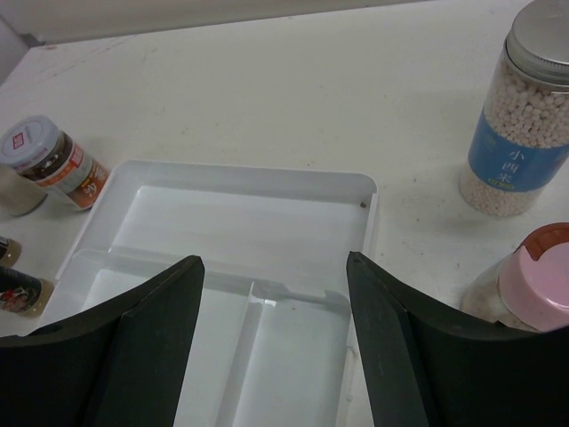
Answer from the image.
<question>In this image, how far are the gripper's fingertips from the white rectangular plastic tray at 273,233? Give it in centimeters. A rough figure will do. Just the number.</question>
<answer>18</answer>
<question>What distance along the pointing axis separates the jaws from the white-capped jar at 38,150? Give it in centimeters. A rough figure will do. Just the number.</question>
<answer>18</answer>
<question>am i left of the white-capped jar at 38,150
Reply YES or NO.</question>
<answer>NO</answer>
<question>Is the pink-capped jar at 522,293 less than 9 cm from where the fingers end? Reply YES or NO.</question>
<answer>NO</answer>
